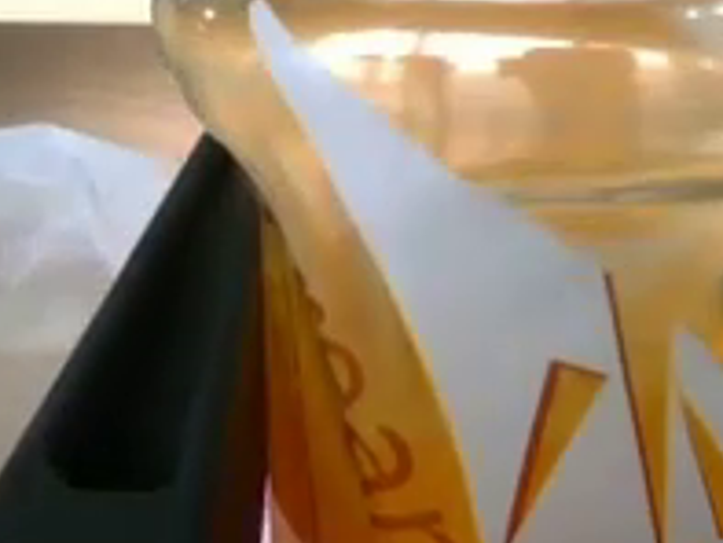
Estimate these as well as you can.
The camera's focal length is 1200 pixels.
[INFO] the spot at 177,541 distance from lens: 3 inches.
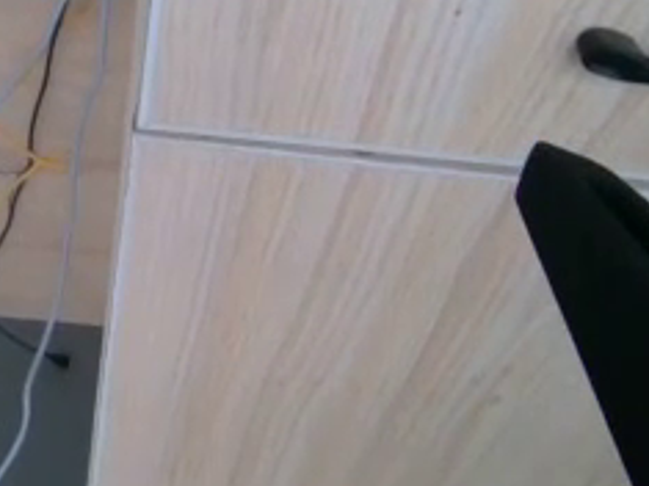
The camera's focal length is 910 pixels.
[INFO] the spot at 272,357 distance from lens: 20 inches.
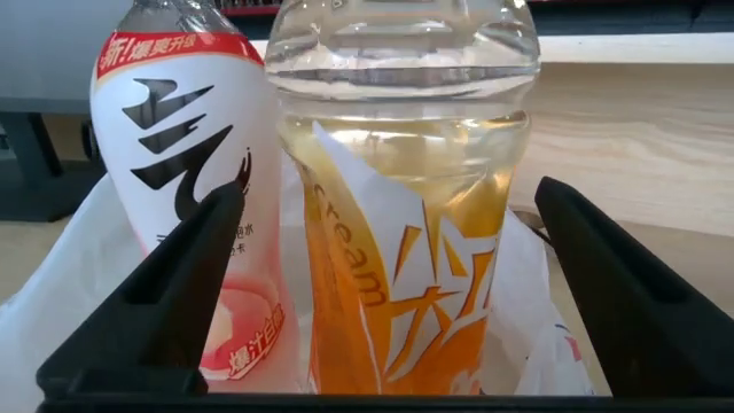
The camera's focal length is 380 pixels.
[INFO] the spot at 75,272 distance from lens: 7 inches.
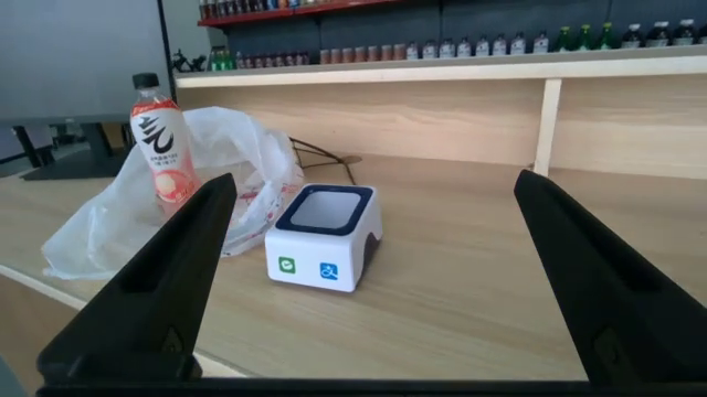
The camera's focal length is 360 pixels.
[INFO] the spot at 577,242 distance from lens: 4 inches.
